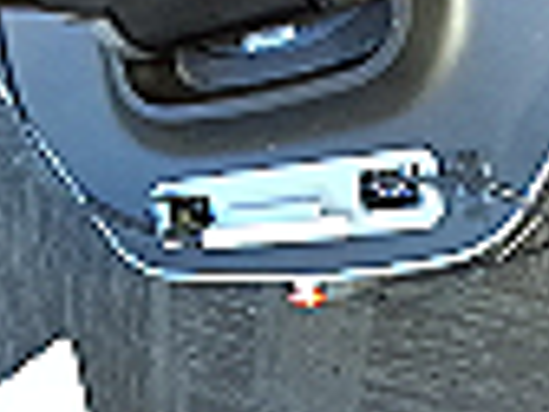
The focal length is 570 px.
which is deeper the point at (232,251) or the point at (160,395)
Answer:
point at (160,395)
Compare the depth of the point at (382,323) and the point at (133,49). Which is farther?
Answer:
point at (382,323)
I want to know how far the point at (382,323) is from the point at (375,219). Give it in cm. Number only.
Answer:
35.8
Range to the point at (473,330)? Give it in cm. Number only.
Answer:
68.7
